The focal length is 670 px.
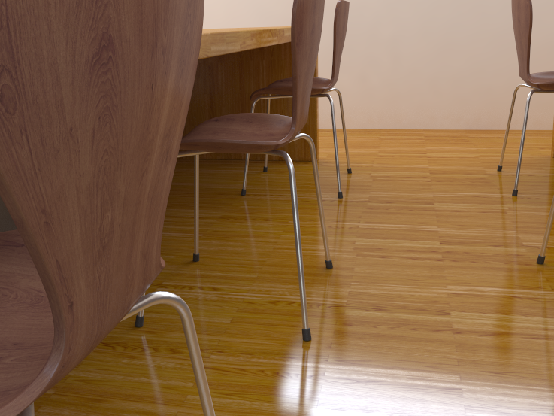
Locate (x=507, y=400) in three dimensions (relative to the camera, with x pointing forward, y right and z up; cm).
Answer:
(114, 38, -32)

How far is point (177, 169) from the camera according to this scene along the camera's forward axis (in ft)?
9.68

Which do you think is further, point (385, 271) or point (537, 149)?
point (537, 149)

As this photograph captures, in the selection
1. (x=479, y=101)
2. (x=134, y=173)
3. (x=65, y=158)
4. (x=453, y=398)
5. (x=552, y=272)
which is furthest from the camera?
(x=479, y=101)

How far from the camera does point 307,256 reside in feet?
5.99

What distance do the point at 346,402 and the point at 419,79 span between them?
294 cm

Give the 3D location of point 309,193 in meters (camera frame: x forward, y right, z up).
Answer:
(2.49, 0.12, 0.05)

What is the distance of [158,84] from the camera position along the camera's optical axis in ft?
1.64

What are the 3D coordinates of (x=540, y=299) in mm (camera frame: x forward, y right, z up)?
(1531, 588, -204)

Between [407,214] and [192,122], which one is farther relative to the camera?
[192,122]

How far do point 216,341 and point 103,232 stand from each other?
922 millimetres

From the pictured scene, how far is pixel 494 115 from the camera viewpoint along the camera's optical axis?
12.4ft

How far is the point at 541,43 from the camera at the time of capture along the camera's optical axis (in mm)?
3631

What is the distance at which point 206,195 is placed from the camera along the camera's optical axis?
250 cm

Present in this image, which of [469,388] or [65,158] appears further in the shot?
[469,388]

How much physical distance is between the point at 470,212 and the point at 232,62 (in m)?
1.33

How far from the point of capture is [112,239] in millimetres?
482

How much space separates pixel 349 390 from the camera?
1.17 m

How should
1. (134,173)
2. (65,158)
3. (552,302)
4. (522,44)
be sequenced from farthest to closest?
(522,44) > (552,302) > (134,173) > (65,158)

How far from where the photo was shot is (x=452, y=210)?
2.24 metres

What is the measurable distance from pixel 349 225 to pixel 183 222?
53cm

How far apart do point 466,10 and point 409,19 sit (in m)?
0.30

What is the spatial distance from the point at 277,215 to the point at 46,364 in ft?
5.86
